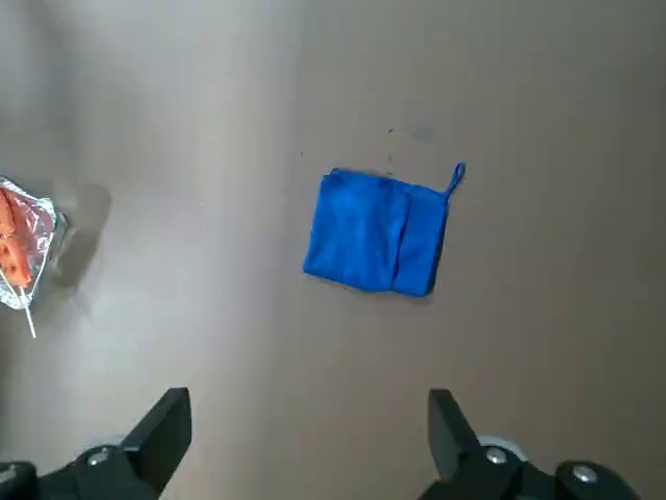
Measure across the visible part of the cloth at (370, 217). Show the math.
Physical size: about 17.0 cm
Edges: (317, 206), (443, 233)
Size in the image = sqrt((443 - 317)^2 + (233 - 206)^2) = 129 px
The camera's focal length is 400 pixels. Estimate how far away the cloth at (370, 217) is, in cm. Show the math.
Distance = focal length * physical size / size in the image = 400 * 17.0 / 129 = 52.7 cm
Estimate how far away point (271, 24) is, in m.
0.53
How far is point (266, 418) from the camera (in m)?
0.57
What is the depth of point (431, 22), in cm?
51.7
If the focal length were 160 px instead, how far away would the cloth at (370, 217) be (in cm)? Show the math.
Distance = focal length * physical size / size in the image = 160 * 17.0 / 129 = 21.1 cm
